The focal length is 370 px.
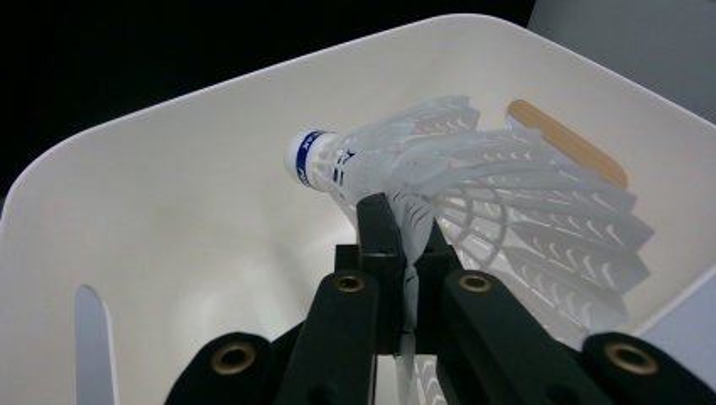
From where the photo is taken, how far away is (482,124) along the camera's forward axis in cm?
25.9

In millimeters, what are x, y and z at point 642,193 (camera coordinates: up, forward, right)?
(5, 180, 141)

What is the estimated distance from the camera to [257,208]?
247mm

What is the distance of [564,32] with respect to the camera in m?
1.30

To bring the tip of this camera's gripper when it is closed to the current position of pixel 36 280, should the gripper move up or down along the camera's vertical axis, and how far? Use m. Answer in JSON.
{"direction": "down", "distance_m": 0.021}

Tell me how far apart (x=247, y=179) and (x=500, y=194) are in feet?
0.51

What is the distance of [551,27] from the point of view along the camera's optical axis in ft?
4.39

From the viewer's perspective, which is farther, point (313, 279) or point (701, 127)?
point (313, 279)

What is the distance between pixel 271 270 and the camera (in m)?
0.27

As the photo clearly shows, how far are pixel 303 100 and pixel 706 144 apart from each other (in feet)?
0.61

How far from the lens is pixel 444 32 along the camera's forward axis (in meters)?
0.22

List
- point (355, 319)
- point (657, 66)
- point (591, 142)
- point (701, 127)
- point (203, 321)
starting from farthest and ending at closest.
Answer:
point (657, 66)
point (203, 321)
point (591, 142)
point (701, 127)
point (355, 319)

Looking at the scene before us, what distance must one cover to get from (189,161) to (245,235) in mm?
74

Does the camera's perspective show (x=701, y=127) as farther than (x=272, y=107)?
No

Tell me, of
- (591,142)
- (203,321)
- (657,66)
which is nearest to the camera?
(591,142)

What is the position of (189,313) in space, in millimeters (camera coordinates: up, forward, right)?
(-75, 248, -113)

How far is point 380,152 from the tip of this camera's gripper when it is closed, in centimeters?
2.6

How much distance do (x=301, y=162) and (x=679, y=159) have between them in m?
0.17

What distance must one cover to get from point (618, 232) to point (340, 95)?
0.16 meters

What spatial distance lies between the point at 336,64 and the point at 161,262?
0.16 meters

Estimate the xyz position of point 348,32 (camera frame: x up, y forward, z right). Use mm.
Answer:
(478, 1023, -22)

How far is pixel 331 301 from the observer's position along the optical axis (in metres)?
0.07

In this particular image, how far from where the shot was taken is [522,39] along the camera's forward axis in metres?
0.20

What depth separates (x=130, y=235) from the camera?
0.651ft

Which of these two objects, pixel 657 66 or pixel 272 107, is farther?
pixel 657 66

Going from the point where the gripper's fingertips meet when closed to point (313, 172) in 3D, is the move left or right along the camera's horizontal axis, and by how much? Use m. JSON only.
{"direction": "left", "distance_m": 0.027}

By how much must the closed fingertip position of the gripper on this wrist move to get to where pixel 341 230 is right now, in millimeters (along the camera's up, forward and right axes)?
(-13, 179, -21)
